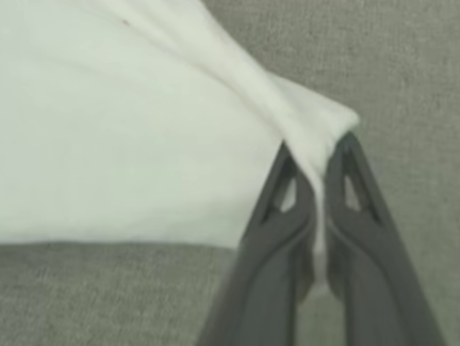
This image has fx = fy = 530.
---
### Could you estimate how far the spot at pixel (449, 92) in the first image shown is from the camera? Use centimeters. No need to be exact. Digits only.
21

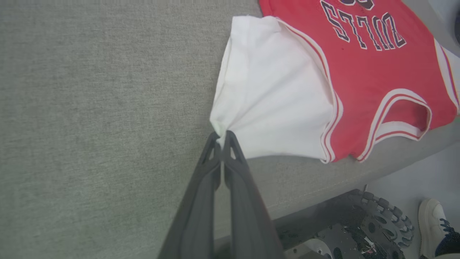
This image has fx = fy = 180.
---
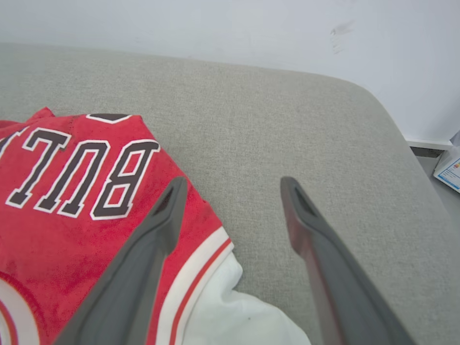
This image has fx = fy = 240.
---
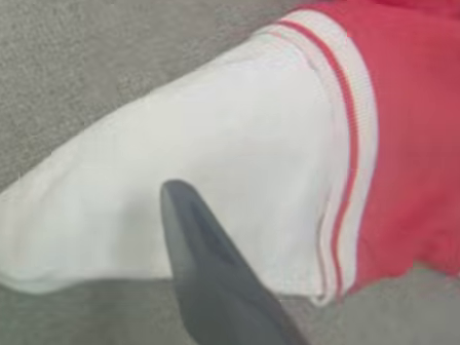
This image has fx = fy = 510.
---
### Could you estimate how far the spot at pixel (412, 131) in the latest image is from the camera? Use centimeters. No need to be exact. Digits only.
19

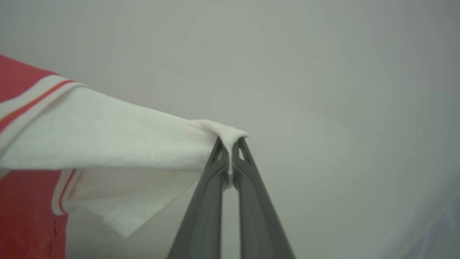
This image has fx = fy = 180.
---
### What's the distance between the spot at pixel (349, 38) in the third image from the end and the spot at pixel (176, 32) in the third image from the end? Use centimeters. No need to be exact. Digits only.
41

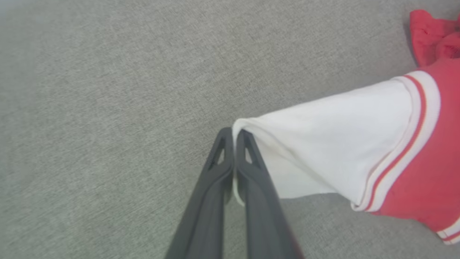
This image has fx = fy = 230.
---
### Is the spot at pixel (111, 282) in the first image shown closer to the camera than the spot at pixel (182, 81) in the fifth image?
yes

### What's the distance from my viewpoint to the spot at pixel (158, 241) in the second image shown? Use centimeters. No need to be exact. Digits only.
14

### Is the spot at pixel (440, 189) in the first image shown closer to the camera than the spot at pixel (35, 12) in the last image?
yes

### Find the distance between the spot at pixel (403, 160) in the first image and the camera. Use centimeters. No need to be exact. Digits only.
19

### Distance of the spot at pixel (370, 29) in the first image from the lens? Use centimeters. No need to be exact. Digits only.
22

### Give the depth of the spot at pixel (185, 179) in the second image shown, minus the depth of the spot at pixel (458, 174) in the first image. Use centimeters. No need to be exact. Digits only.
-4

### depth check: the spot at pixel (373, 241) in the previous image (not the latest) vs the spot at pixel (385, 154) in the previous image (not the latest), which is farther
spot at pixel (373, 241) in the previous image (not the latest)

